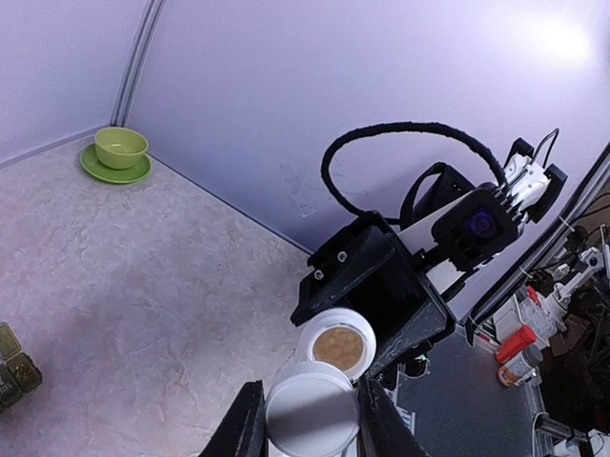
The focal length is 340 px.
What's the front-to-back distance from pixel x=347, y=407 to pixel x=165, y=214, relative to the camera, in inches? approximately 19.3 in
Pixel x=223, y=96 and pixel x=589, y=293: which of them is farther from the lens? pixel x=589, y=293
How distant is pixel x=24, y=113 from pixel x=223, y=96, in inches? approximately 16.8 in
